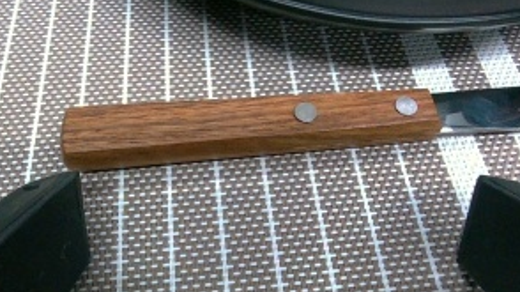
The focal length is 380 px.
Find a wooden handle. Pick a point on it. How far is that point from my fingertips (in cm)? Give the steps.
Where the fingertips would meet: at (271, 197), depth ≈ 11.2 cm
Wooden handle: at (121, 135), depth ≈ 9.5 cm
Forward = object depth - fingertip depth = 9.5 - 11.2 = -1.7 cm
Right of the fingertips ≈ -3.9 cm
Down from the fingertips ≈ -1.6 cm
Distance = √(forward² + right² + down²) = √((-1.7)² + (-3.9)² + (-1.6)²) = 4.5 cm
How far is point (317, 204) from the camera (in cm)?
10.0
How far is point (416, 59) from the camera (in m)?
0.12
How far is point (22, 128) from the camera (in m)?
0.11
